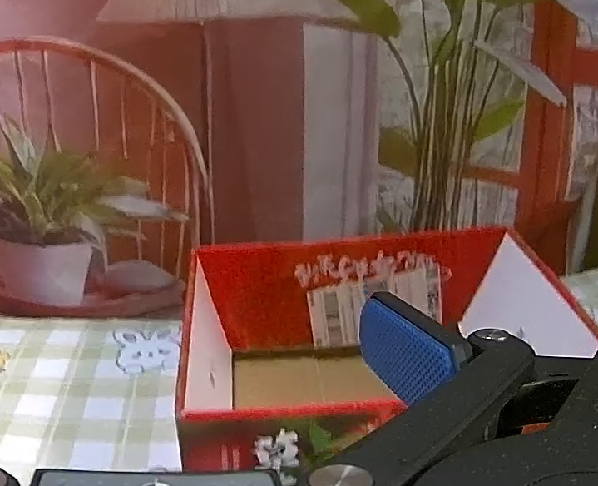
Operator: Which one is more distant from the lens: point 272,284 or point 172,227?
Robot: Point 172,227.
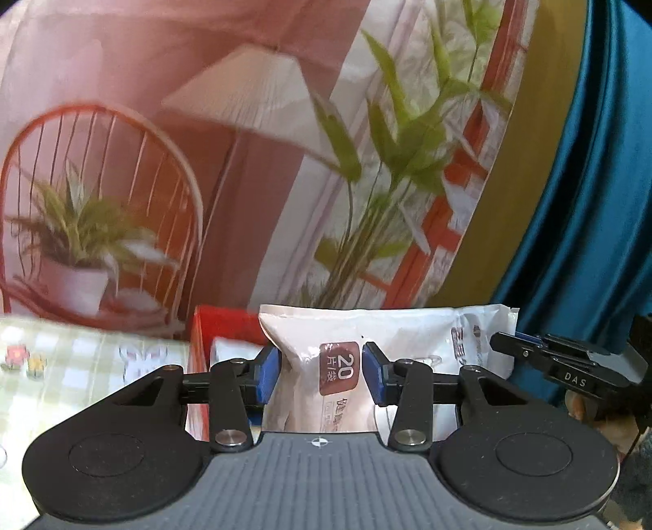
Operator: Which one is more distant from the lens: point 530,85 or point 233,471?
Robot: Point 530,85.
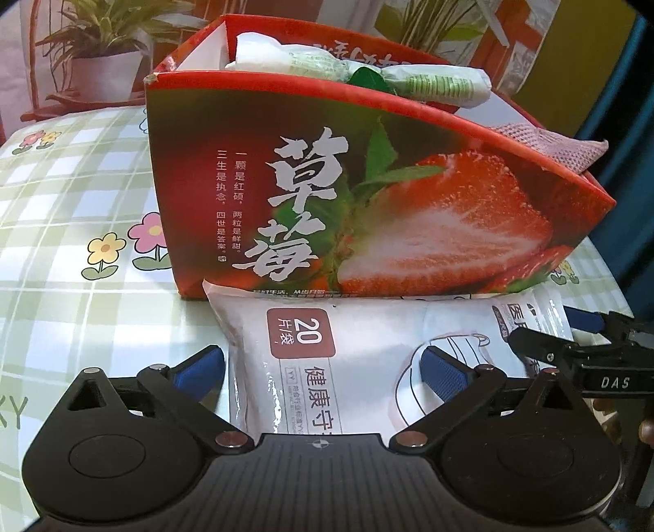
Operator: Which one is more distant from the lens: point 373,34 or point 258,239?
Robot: Point 373,34.
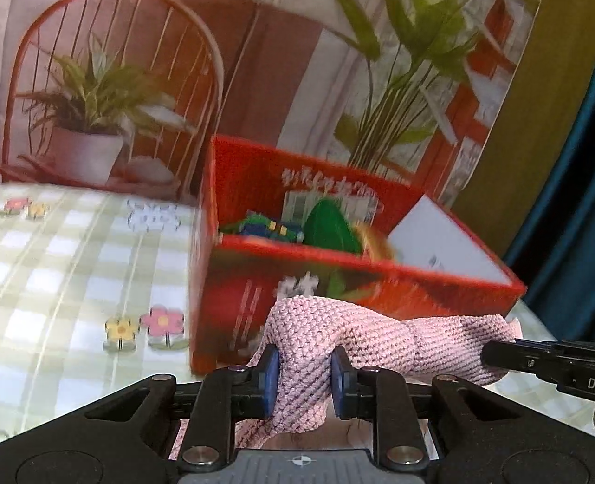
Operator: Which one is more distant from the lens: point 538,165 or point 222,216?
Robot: Point 538,165.
